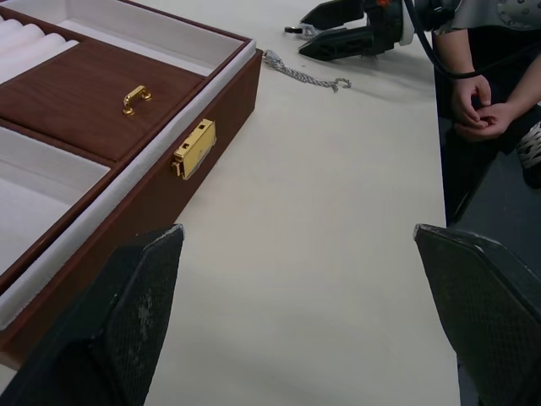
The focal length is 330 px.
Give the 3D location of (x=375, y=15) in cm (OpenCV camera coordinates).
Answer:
(10.2, -18.4, 32.7)

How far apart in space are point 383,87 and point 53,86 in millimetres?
288

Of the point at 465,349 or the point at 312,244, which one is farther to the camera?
the point at 312,244

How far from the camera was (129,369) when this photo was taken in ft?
0.207

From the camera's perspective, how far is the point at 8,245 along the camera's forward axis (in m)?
0.123

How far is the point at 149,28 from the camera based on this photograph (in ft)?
0.809

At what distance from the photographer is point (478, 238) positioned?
3.04 inches

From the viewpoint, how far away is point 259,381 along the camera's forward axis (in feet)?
0.471

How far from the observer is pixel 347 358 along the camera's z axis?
6.15 inches

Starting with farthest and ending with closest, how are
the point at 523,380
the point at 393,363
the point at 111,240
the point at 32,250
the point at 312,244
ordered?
the point at 312,244 → the point at 393,363 → the point at 111,240 → the point at 32,250 → the point at 523,380

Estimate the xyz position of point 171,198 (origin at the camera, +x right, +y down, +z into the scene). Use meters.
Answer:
(-0.052, -0.002, 0.172)

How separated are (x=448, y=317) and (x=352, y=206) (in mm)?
143

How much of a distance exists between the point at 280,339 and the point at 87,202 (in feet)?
0.338

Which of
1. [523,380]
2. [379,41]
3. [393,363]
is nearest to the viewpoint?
[523,380]

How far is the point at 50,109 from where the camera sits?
0.488 ft

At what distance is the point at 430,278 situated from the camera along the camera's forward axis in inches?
3.57

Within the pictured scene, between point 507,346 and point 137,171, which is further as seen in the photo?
point 137,171

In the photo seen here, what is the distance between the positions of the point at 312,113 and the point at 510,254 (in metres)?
0.235

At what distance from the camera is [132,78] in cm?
17.5

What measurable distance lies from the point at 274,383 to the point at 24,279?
104mm

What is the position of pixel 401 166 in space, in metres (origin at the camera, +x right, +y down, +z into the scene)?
(0.101, -0.028, 0.260)

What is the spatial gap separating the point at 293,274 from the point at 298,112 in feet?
0.510

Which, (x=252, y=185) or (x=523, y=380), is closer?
(x=523, y=380)
